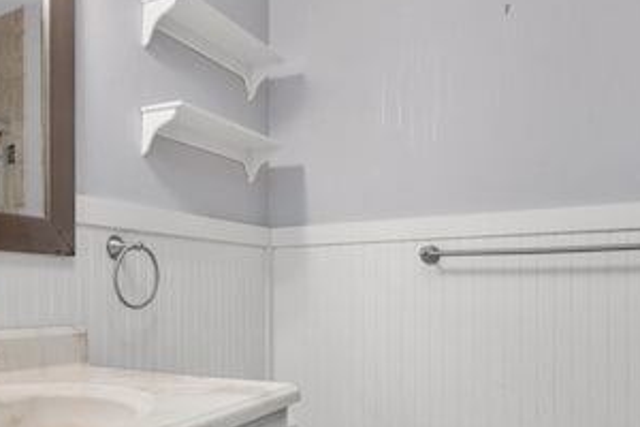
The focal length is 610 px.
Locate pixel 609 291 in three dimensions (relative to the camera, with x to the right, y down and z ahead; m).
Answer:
(0.71, 0.21, 1.70)

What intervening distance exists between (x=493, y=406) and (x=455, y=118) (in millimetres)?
831

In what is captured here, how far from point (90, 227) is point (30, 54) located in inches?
15.3

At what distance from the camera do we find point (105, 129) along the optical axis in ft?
4.73

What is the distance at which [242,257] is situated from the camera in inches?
76.9

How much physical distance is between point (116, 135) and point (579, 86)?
1.22m

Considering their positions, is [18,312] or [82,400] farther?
[18,312]

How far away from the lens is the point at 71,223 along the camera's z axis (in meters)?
1.28

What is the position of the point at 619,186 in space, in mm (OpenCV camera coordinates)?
(741, -53, 1747)

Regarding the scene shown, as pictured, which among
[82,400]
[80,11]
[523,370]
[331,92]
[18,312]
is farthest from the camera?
[331,92]

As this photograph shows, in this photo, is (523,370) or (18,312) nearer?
(18,312)

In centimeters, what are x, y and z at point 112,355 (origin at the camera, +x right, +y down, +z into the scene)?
(-50, 34, 138)

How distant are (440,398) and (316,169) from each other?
82 centimetres

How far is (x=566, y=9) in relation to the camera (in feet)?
6.08

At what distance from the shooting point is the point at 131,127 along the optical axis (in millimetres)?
1521

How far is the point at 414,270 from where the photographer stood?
190 centimetres

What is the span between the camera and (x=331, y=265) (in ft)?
6.63

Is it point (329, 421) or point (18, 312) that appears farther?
point (329, 421)

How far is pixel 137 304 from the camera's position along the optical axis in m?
1.47

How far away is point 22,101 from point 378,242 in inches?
44.7

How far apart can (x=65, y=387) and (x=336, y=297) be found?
1125 millimetres

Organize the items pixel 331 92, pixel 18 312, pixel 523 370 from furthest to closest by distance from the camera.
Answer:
pixel 331 92, pixel 523 370, pixel 18 312

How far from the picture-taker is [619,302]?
5.52ft
